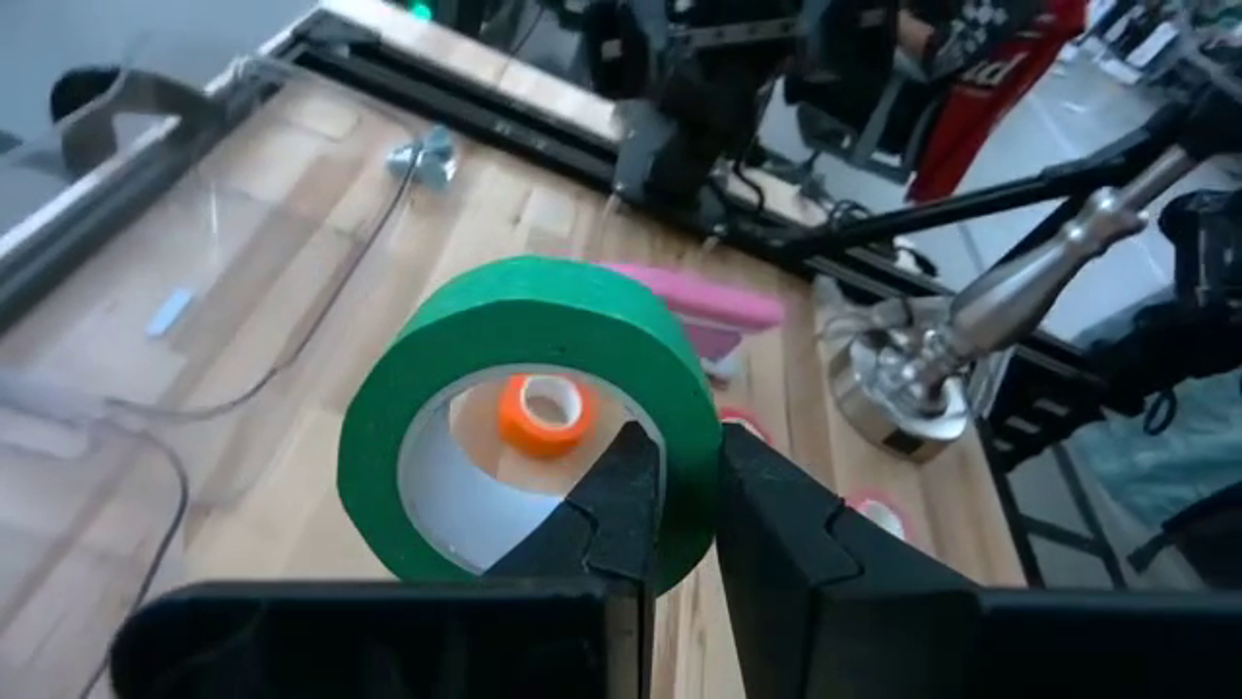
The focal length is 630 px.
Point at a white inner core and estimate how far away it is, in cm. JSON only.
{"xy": [550, 391], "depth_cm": 42.4}
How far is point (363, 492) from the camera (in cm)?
9.6
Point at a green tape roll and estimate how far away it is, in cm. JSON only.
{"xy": [536, 313], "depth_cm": 8.7}
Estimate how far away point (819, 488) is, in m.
0.079
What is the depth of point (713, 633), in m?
0.386
